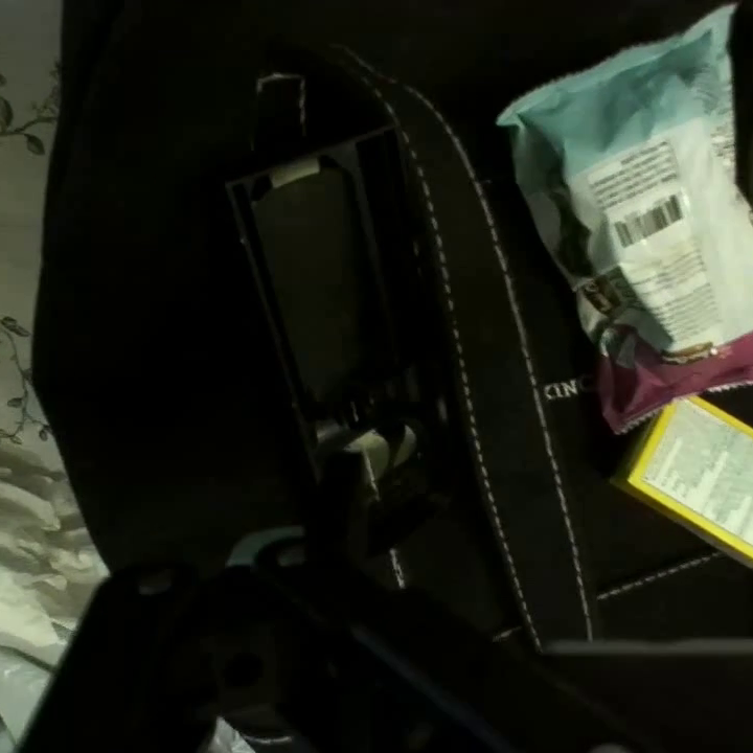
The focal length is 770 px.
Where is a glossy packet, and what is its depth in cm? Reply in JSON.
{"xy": [656, 238], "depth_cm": 26.7}
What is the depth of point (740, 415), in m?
0.336
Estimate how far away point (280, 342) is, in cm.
24.9
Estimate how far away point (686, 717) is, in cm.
8.5
